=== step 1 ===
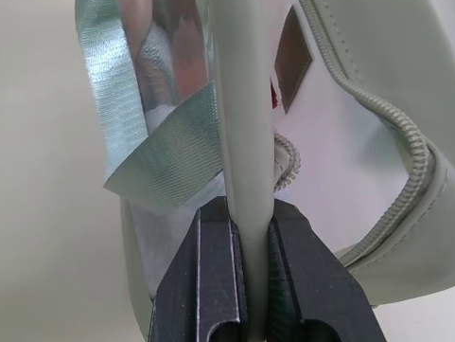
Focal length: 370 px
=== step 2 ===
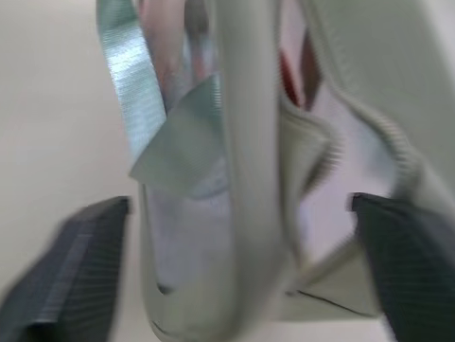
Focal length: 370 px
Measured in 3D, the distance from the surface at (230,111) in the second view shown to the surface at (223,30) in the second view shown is 2 cm.
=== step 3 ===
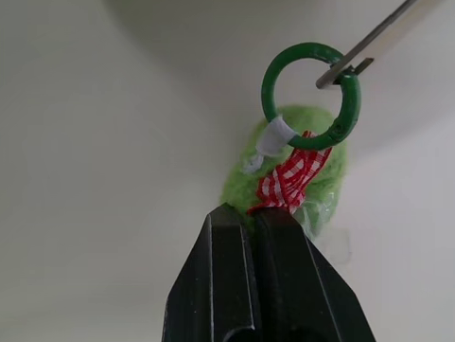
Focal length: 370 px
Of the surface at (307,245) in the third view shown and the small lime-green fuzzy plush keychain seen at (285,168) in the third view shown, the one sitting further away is the small lime-green fuzzy plush keychain seen at (285,168) in the third view shown.
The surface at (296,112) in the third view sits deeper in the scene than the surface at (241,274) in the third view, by 4 cm.
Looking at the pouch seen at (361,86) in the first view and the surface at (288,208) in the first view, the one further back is the pouch seen at (361,86) in the first view.
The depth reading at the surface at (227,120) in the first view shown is 7 cm.
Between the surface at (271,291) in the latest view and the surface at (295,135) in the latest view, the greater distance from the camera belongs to the surface at (295,135) in the latest view.
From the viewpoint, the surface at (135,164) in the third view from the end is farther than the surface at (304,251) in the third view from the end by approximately 6 cm.
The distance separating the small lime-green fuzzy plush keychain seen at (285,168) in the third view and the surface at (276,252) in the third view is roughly 3 cm.
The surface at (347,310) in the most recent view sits 6 cm from the camera.
